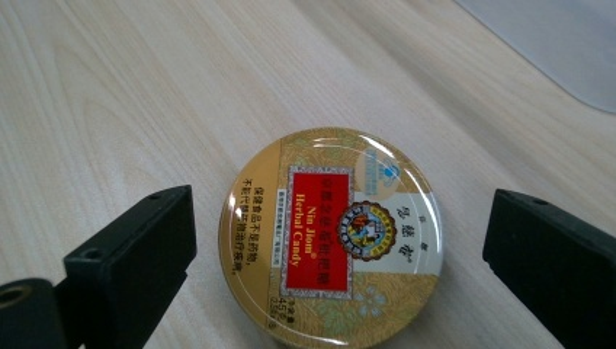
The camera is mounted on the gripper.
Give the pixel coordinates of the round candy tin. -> (330, 236)
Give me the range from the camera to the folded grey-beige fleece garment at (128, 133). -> This photo doesn't show any folded grey-beige fleece garment.
